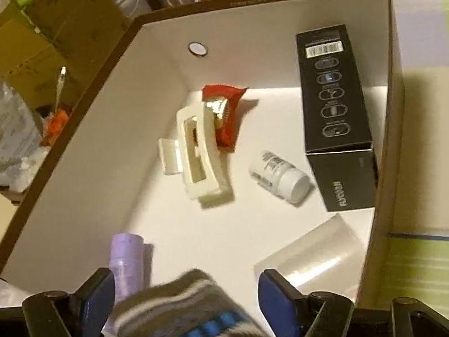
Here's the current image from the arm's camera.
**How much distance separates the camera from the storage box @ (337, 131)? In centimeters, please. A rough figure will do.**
23 cm

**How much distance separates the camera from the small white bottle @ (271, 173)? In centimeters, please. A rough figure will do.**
30 cm

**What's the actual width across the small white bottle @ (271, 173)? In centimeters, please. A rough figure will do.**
3 cm

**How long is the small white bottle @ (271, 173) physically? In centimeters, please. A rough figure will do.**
5 cm

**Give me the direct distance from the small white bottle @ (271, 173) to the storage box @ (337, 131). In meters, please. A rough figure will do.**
0.08 m

